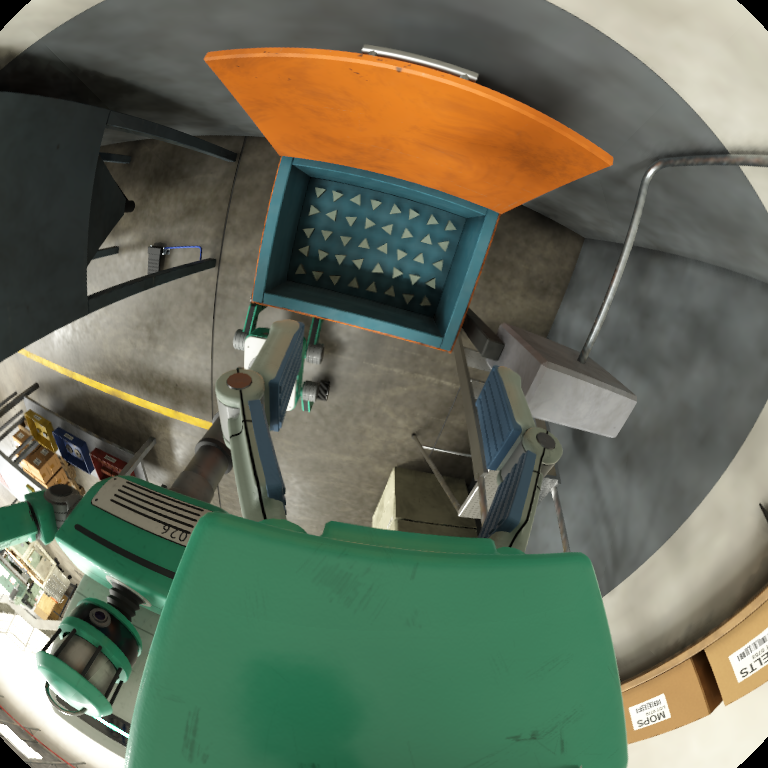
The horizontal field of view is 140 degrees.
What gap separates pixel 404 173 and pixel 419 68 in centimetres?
28.5

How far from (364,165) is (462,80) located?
309 millimetres

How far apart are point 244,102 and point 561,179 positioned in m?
0.415

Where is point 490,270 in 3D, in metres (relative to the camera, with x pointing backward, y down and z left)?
(-1.401, -0.551, -0.517)

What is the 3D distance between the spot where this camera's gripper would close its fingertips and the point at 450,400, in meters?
1.655

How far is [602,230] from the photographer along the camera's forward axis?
996mm

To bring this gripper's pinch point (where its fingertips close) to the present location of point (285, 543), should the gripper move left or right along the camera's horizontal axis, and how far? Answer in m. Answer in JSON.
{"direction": "left", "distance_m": 0.019}

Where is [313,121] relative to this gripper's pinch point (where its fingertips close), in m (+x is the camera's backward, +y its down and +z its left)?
(-0.185, -0.349, 0.100)

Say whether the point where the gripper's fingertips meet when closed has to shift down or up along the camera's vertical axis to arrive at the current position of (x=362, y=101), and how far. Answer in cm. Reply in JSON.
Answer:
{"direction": "up", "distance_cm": 30.9}

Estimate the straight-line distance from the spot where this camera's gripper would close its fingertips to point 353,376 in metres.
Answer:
1.556

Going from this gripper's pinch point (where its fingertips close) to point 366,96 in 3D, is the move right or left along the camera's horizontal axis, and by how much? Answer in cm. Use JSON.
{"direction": "left", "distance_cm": 2.4}

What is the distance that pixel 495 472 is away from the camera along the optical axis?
3.147 ft

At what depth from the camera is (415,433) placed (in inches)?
72.54

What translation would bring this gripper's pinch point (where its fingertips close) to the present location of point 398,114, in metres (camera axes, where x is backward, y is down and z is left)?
(-0.138, -0.303, -0.012)

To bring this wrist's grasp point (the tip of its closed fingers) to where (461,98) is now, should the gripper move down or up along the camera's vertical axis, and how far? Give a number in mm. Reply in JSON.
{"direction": "up", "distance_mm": 268}

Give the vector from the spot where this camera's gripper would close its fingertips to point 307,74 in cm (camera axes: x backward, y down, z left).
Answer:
(-7.4, -31.0, 8.2)

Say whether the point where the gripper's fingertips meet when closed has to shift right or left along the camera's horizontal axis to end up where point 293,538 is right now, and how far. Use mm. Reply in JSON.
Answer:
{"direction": "left", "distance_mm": 18}

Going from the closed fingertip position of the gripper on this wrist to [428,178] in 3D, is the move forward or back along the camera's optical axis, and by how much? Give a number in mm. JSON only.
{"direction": "forward", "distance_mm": 321}

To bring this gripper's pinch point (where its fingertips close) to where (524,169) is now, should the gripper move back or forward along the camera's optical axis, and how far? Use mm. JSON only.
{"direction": "forward", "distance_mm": 180}

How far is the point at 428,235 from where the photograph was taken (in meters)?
0.678
